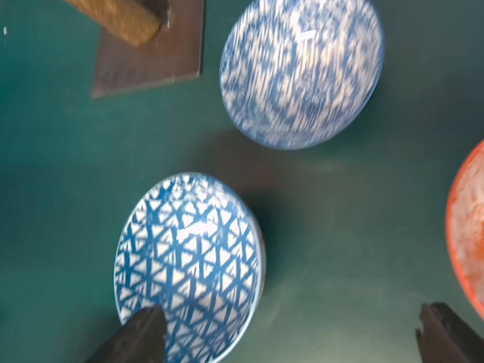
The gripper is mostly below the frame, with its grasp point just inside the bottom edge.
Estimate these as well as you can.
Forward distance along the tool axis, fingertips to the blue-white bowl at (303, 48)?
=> 0.222m.
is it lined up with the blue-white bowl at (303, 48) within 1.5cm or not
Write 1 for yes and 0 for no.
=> 0
